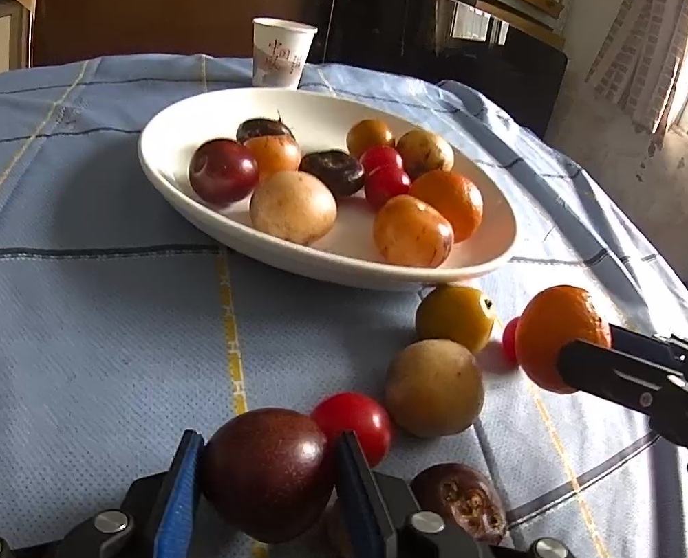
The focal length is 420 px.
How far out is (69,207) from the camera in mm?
218

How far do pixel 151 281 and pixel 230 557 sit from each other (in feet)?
0.443

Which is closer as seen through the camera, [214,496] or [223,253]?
[214,496]

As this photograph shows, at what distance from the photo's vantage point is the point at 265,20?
43.1 centimetres

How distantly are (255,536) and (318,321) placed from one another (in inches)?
4.51

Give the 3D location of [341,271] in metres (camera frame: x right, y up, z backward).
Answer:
(-0.001, 0.003, -0.183)

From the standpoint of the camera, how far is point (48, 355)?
0.475 ft

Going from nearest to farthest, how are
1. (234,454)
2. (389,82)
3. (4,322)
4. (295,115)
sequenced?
(234,454) < (4,322) < (295,115) < (389,82)

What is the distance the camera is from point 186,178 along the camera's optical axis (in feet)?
0.816

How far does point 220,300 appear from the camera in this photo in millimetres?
195

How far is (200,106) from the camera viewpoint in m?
0.297

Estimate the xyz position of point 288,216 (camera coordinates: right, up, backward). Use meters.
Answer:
(-0.027, 0.032, -0.209)

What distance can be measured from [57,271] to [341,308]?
148 mm

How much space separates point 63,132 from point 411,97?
475 millimetres

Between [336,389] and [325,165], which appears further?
[325,165]

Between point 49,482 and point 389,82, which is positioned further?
point 389,82

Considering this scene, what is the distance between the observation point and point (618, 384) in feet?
0.429

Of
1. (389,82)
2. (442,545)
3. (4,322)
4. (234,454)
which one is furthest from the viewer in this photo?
(389,82)

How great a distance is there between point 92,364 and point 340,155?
0.660ft

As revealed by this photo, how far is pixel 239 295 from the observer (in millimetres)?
201

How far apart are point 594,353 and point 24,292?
253 millimetres

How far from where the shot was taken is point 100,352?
155 millimetres

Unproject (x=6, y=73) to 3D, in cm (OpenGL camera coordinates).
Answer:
(-43.7, 31.3, -39.5)
